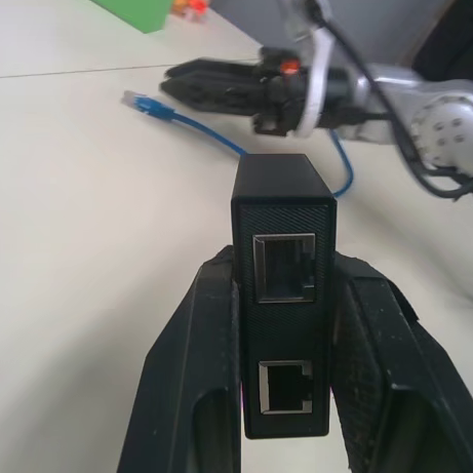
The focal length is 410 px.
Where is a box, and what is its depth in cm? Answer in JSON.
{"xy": [283, 202], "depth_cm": 7.5}
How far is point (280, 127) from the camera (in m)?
0.315
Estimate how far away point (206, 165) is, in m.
0.333
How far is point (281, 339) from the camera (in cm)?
8.0
